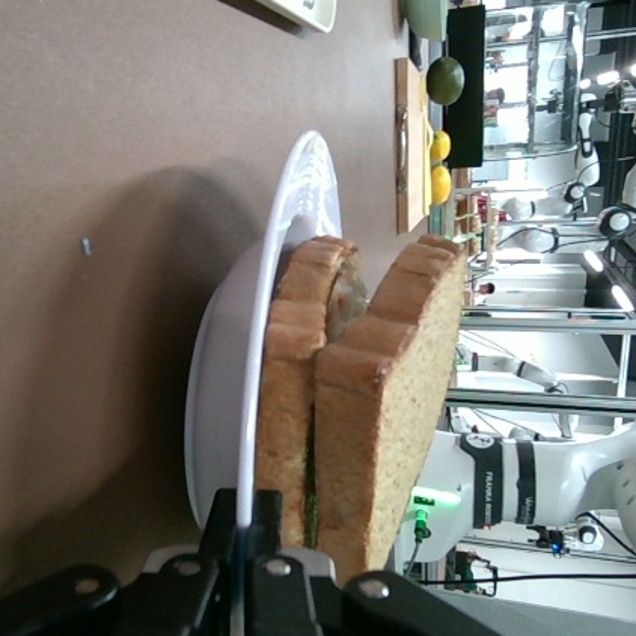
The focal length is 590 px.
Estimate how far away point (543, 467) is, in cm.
74.9
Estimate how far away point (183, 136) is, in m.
0.210
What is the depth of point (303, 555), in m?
0.133
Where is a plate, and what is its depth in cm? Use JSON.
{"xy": [226, 357], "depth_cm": 16.8}
